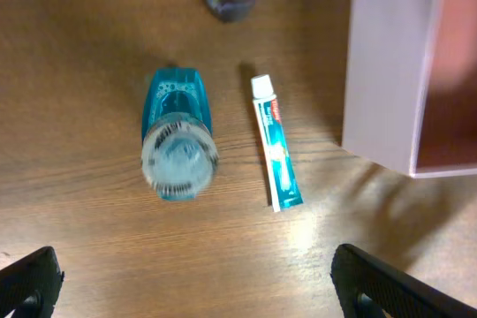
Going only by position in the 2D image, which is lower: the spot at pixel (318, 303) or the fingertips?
The spot at pixel (318, 303)
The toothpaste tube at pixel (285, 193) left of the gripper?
No
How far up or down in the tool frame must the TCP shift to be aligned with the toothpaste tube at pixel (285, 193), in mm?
95mm down
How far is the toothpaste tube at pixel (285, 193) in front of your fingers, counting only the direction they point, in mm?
188mm
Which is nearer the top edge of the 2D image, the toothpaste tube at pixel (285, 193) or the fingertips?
The toothpaste tube at pixel (285, 193)
